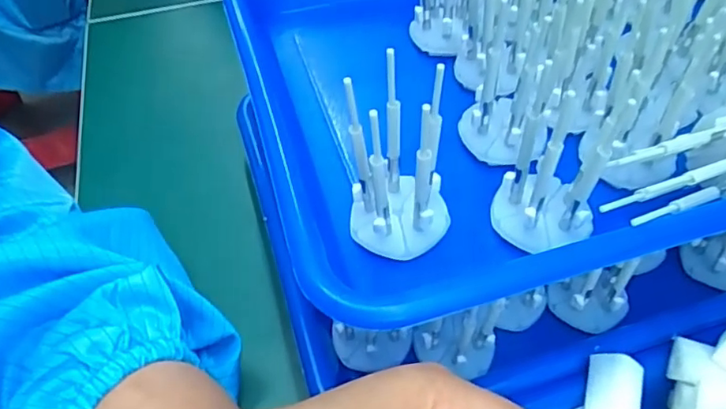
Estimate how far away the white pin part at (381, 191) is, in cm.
21.1
